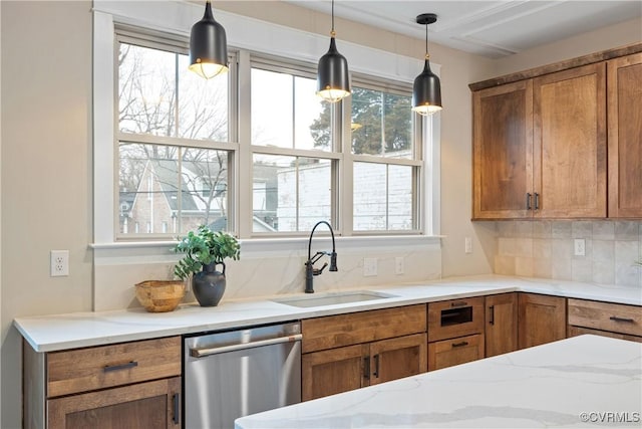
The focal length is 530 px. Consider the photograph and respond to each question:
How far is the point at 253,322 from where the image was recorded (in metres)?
2.27

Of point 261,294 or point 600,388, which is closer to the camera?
point 600,388

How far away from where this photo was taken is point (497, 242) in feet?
13.6

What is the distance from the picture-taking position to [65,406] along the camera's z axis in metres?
1.85

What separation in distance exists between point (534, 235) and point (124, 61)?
9.81 feet

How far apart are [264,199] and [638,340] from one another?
7.05 ft

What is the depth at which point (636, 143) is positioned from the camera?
9.96 ft

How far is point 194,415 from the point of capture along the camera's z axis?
6.91ft

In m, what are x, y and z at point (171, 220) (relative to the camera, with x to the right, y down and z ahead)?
(-0.77, 0.03, 2.73)

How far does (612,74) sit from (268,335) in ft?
8.24

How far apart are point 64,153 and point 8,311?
0.73m

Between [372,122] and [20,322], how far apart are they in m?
2.33

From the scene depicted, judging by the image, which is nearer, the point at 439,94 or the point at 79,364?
the point at 79,364

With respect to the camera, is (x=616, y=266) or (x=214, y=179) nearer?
(x=214, y=179)

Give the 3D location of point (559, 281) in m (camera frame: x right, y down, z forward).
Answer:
(1.63, 0.46, 3.62)

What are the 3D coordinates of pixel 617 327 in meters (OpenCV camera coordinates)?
(1.60, 0.61, 2.86)

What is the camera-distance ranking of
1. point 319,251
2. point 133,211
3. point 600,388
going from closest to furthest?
point 600,388 < point 133,211 < point 319,251

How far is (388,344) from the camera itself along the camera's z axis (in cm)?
273

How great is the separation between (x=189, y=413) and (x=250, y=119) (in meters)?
1.56

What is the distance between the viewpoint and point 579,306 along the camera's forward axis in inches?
119

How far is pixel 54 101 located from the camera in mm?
2377

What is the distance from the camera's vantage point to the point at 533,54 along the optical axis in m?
3.90

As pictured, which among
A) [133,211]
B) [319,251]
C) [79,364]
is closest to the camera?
[79,364]
